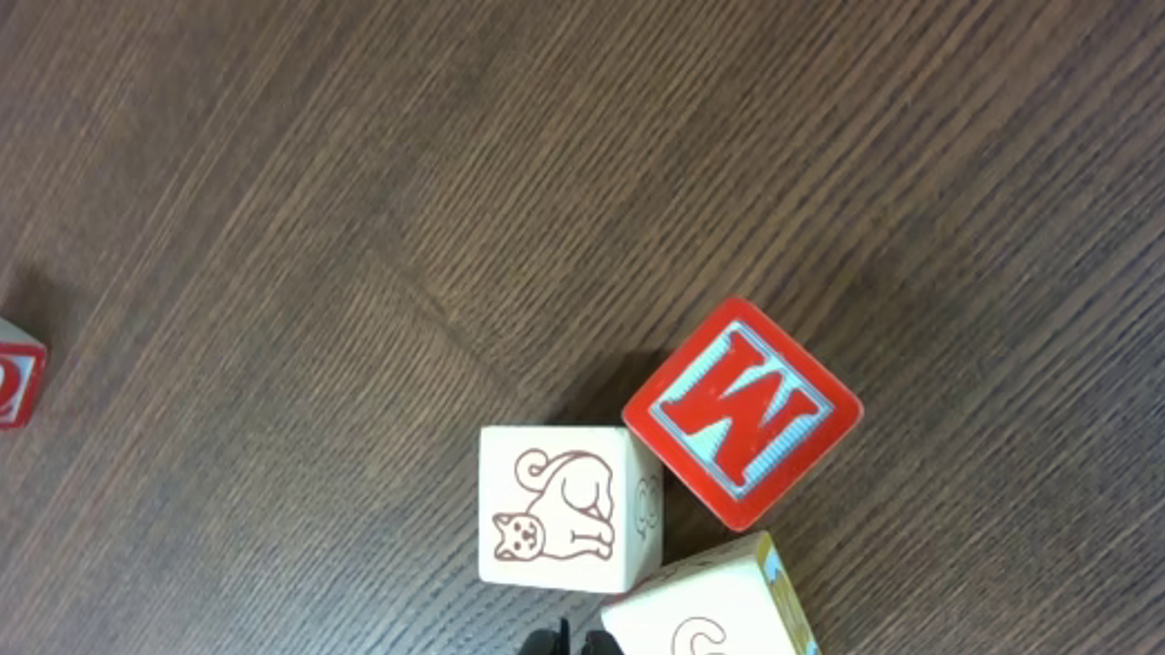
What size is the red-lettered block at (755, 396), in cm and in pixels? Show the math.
Real size ≈ 3.0 cm
Endpoints: (677, 475), (802, 350)
Apparent size = sqrt((802 - 677)^2 + (475 - 350)^2) = 177 px
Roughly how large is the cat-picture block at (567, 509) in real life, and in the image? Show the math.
Real size ≈ 3.7 cm
Endpoints: (480, 509), (660, 509)
Apparent size = 660 - 480 = 180 px
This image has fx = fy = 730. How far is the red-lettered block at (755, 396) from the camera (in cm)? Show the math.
Distance = focal length * real size / apparent size = 730 * 3.0 / 177 = 12.4 cm
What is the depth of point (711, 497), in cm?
12.5
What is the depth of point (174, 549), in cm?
20.8
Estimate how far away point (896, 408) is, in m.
0.143
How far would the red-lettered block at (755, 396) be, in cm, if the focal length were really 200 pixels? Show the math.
Distance = focal length * real size / apparent size = 200 * 3.0 / 177 = 3.4 cm
